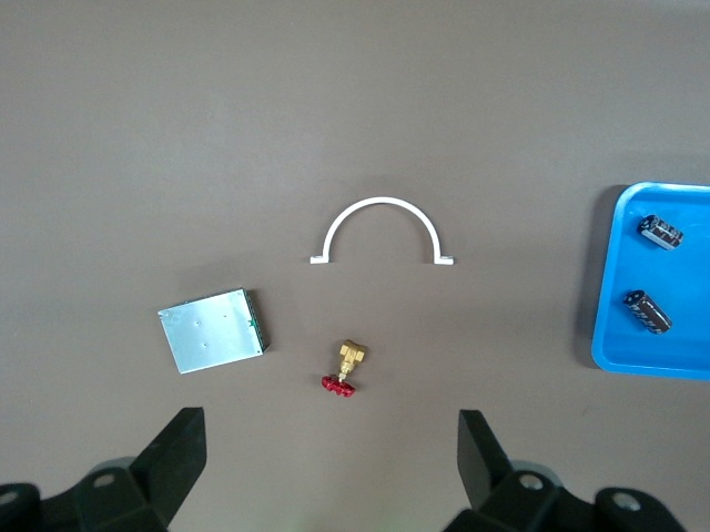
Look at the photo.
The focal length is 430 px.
Input: From the fingertips, how would one move along the gripper's axes to arrive at the white curved bracket?
1: left 4cm; down 4cm; forward 44cm
2: left 4cm; up 4cm; forward 44cm
3: right 4cm; up 4cm; forward 44cm
4: right 4cm; down 4cm; forward 44cm
Output: 2
